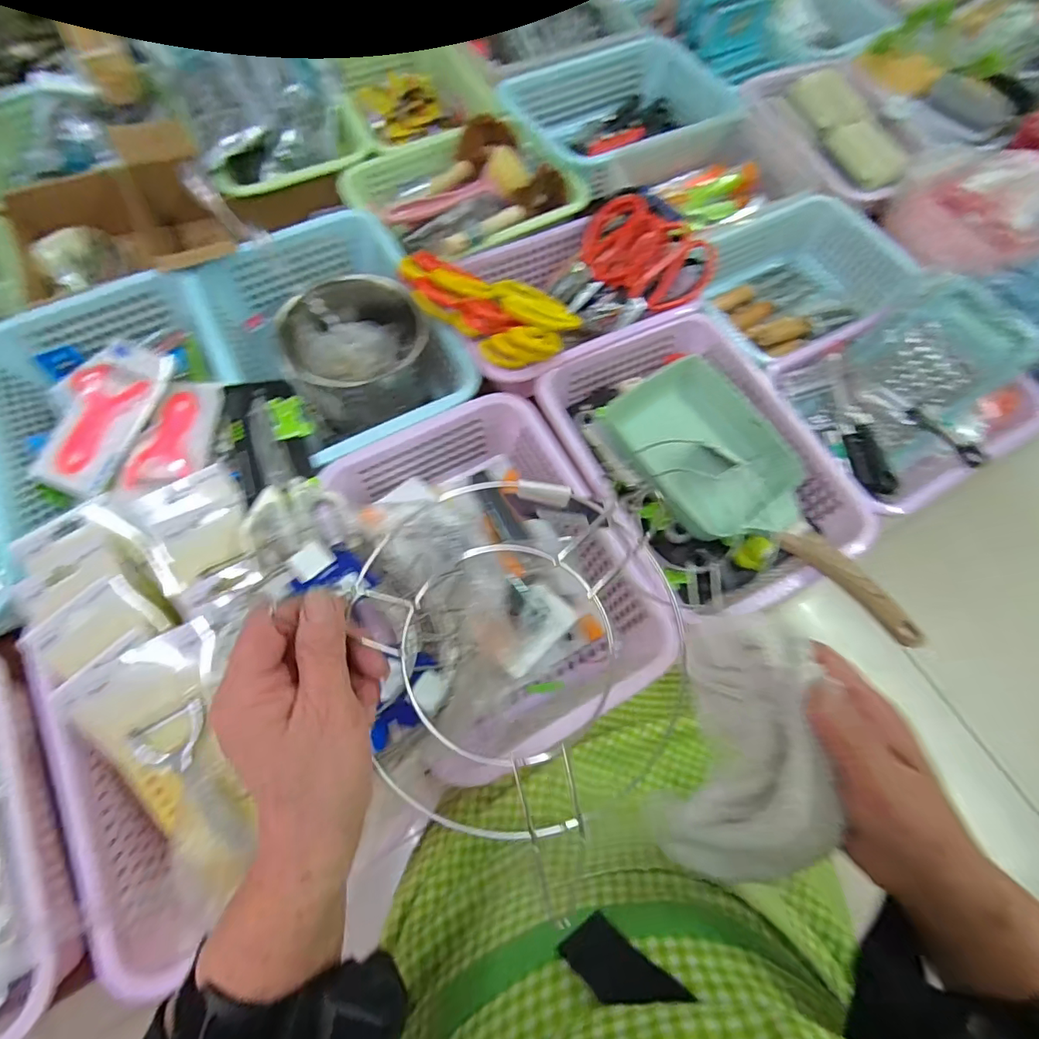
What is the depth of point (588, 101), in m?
0.782
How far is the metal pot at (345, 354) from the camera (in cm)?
59.0
